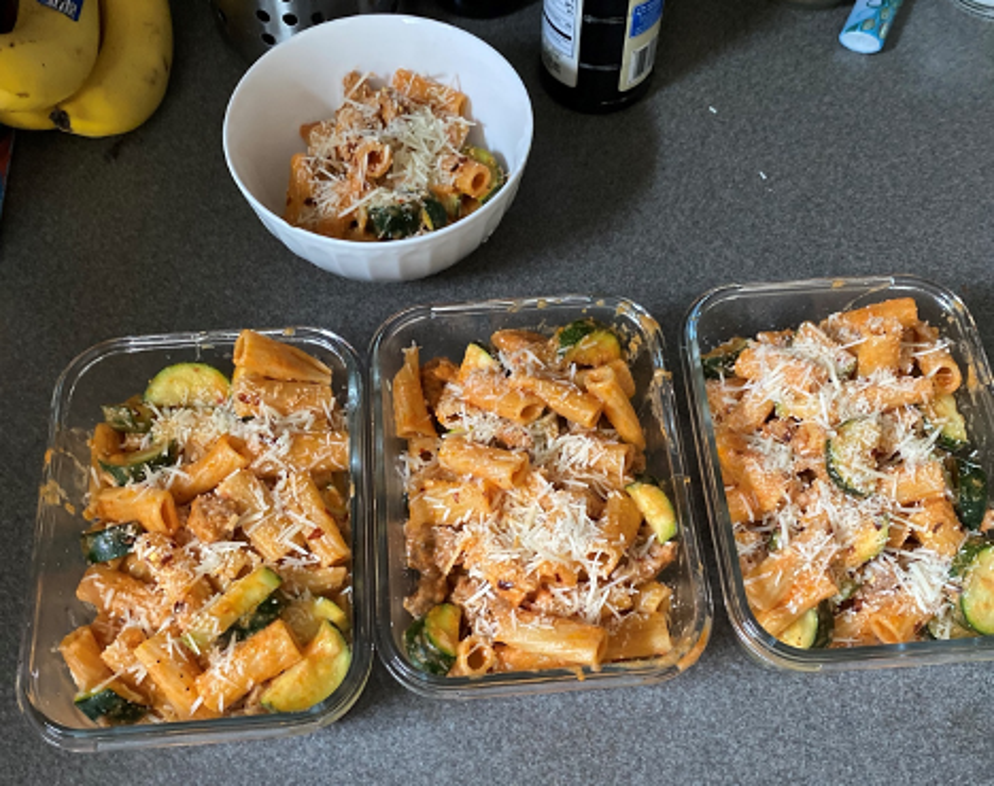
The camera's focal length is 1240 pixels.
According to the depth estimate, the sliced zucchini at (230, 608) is 531 millimeters from the camera.
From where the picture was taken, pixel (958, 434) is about 582 millimeters away.
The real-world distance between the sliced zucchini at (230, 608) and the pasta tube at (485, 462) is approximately 127 millimeters.
